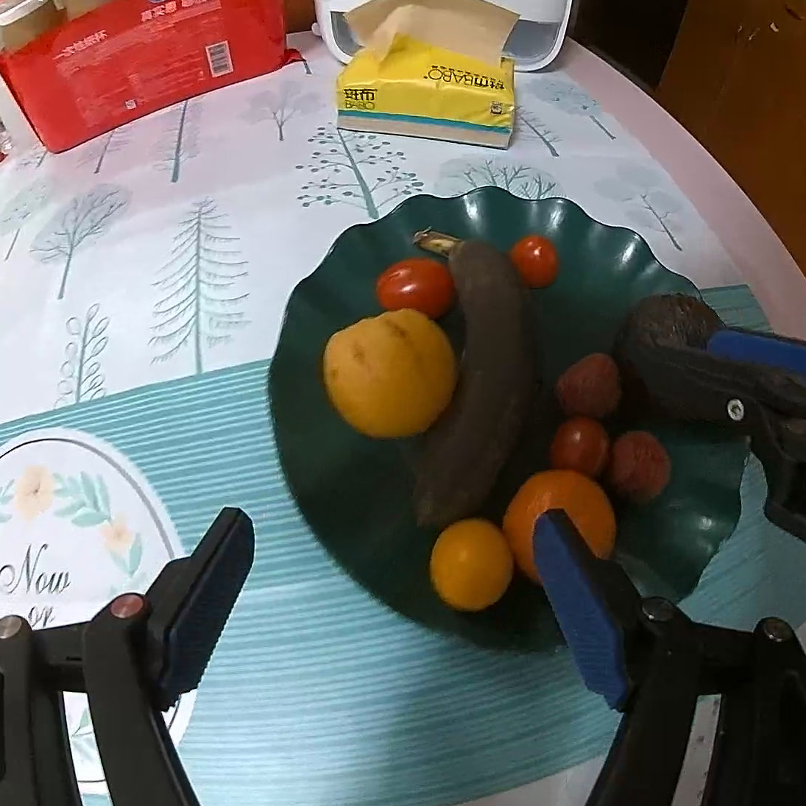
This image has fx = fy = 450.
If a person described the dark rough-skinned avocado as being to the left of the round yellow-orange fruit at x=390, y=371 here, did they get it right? No.
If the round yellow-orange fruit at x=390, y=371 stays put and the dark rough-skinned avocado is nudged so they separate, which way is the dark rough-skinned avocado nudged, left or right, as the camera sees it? Right.
